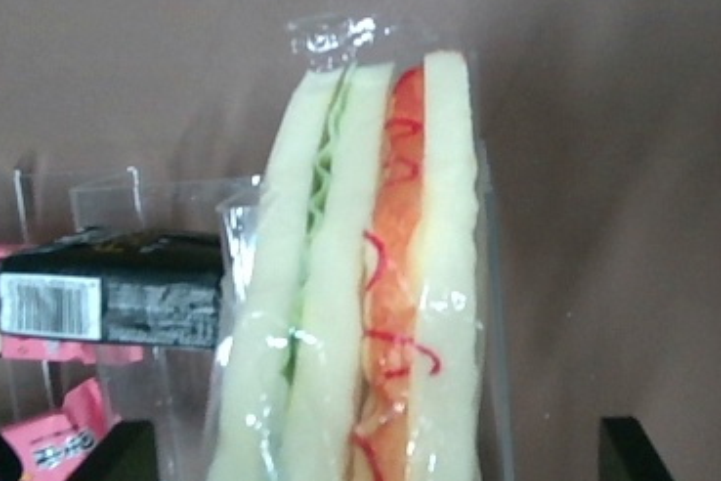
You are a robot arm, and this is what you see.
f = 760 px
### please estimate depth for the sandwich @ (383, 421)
Approx. 14.1 cm.

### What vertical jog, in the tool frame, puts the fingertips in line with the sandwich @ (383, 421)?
Up 0.7 cm.

